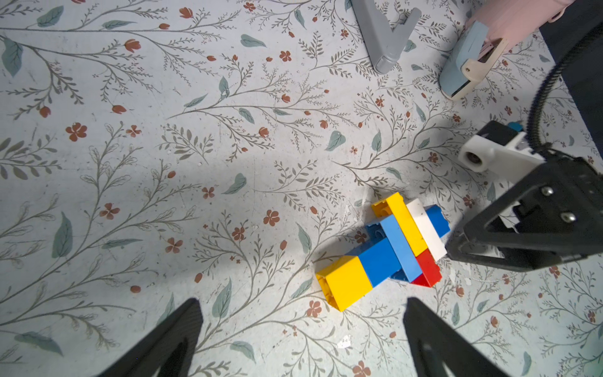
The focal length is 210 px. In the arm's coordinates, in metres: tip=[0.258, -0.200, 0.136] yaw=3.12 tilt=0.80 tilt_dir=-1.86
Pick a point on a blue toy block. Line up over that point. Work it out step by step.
Blue toy block: at (385, 251)
Spot straight below the gripper: (268, 280)
Error right in the image ≈ 0.108 m
Error up in the image ≈ 0.025 m
Image right, in the arm's axes = (cos(yaw), sin(yaw)) = (cos(3.12), sin(3.12)) = (-1.000, 0.022)
Image up, in the arm's axes = (-sin(yaw), cos(yaw)) = (-0.022, -1.000)
Move = error right * image right + error up * image up = 0.108 * (-1.000, 0.022) + 0.025 * (-0.022, -1.000) = (-0.109, -0.023) m
Target = tip + move = (0.258, -0.200) + (-0.109, -0.023) = (0.149, -0.223) m
Length of the move = sqrt((-0.109)^2 + (-0.023)^2) = 0.111 m
Lined up before the move (within 0.02 m)? 0.111 >= 0.02, so no
